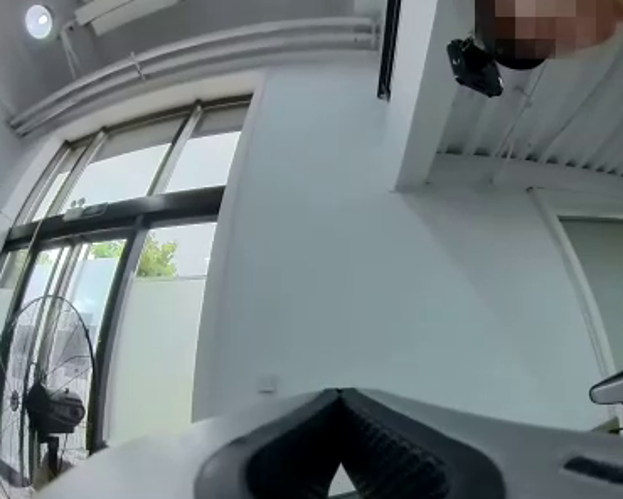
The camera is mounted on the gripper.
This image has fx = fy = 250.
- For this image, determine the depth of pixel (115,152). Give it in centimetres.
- Around 301.6 cm
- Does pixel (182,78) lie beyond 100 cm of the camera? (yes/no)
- Yes
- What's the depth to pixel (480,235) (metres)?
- Around 1.431 m
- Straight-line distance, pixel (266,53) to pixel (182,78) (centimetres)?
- Around 118.6 cm
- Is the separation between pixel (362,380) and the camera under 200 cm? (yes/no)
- Yes
